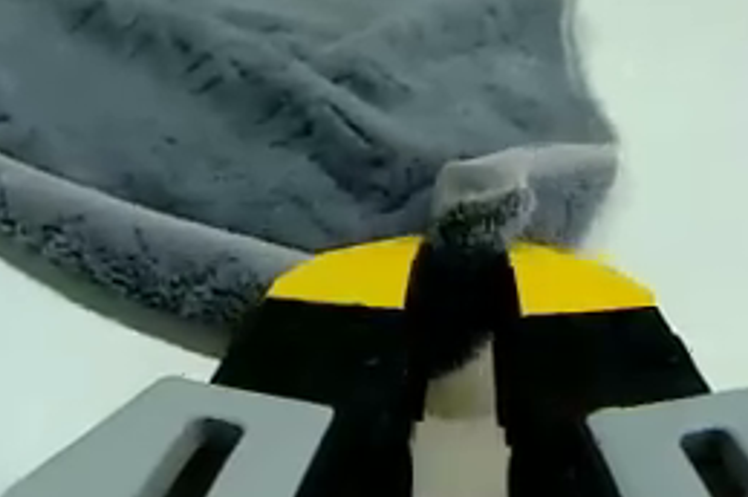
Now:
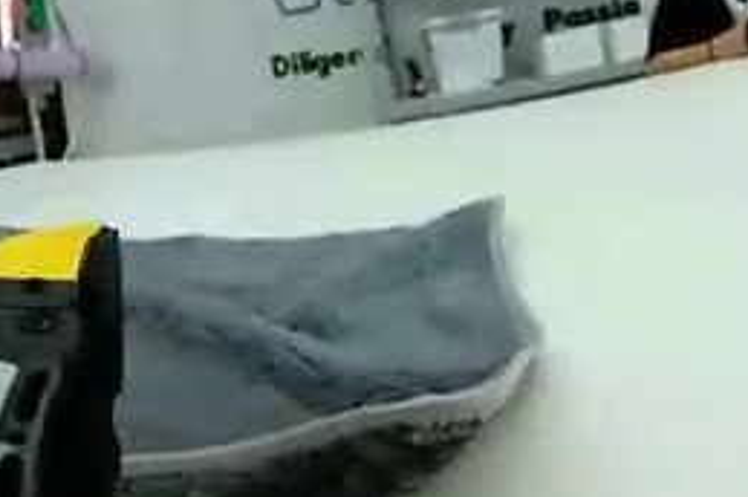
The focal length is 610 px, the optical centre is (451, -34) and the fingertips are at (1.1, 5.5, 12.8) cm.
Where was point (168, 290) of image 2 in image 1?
[198, 19]
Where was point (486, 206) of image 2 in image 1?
out of view
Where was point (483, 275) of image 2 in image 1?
[553, 64]
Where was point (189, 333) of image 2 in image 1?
[215, 72]
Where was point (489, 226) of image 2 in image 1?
[561, 7]
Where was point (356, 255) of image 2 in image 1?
[412, 9]
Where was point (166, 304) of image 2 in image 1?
[192, 35]
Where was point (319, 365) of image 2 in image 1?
[367, 134]
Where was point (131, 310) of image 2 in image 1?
[148, 38]
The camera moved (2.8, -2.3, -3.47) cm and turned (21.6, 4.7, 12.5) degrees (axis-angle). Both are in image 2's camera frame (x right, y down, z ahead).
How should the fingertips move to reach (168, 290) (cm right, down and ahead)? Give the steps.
In image 1: (198, 19)
Lens distortion: too large to triangulate
Depth ≈ 27.2 cm
Right of the camera ≈ -15.4 cm
Down from the camera ≈ 17.7 cm
Offset = (right, down, depth) - fingertips = (-15.4, 17.7, 27.2) - (1.1, 5.5, 12.8) = (-16.5, 12.2, 14.4) cm
Between the fingers? no
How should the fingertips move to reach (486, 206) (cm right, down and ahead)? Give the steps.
In image 1: out of view, so can't triangulate
Depth ≈ 35.0 cm
Right of the camera ≈ 2.1 cm
Down from the camera ≈ 14.6 cm
Offset = (right, down, depth) - fingertips = (2.1, 14.6, 35.0) - (1.1, 5.5, 12.8) = (1.0, 9.1, 22.2) cm
Between the fingers? no
